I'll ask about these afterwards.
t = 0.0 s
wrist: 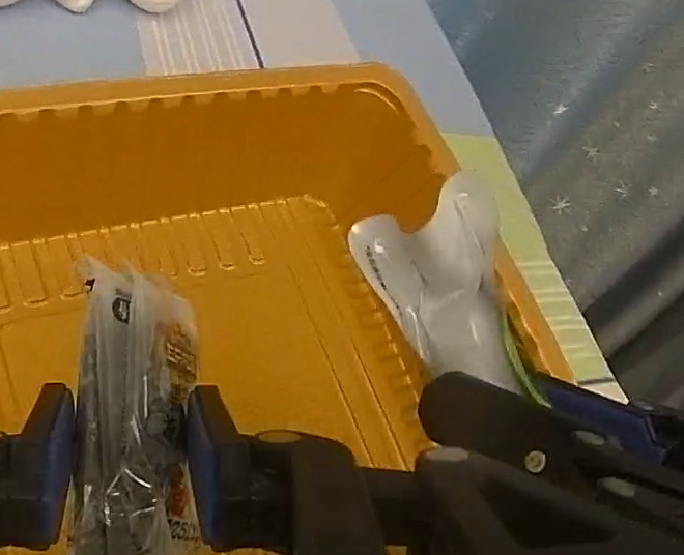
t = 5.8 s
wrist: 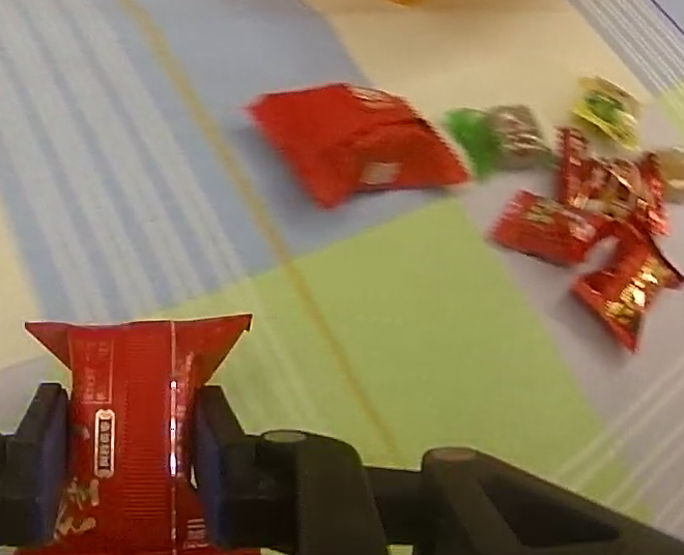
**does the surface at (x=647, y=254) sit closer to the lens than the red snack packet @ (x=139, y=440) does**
no

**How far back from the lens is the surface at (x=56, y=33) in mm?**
Around 261mm.

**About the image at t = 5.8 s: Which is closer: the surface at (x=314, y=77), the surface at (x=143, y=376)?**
The surface at (x=143, y=376) is nearer.

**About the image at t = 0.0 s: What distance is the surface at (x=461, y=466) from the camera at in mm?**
About 102mm from the camera.

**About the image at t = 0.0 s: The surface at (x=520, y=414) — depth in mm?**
Somewhere near 187mm.

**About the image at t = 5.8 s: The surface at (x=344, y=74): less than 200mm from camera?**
no

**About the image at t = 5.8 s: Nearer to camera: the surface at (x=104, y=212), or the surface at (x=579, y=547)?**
The surface at (x=579, y=547) is closer to the camera.

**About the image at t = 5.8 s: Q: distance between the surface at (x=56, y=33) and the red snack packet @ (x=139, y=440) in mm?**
It comes to 183mm.

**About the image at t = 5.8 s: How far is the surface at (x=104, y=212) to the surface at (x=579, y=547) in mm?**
Roughly 189mm.

